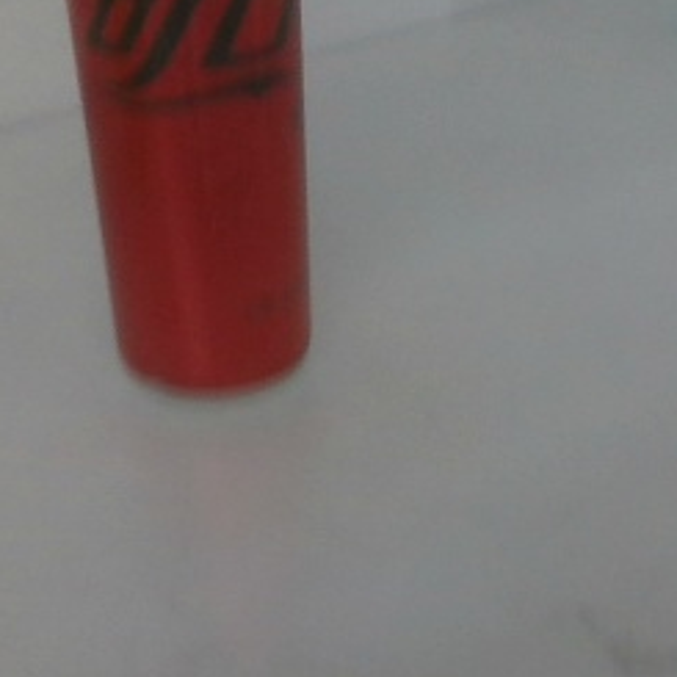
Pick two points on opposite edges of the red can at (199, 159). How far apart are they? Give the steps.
Physical size: about 5.3 cm
Endpoints: (91, 163), (304, 156)
Size in the image = sqrt((304 - 91)^2 + (163 - 156)^2) = 213 px
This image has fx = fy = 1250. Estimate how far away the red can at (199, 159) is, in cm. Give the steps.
Distance from the camera = focal length * physical size / size in the image = 1250 * 5.3 / 213 = 31.1 cm
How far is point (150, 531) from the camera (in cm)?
30.2
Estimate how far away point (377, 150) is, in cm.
49.1
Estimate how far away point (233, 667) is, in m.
0.265
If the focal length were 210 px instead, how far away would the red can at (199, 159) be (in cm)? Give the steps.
Distance from the camera = focal length * physical size / size in the image = 210 * 5.3 / 213 = 5.2 cm
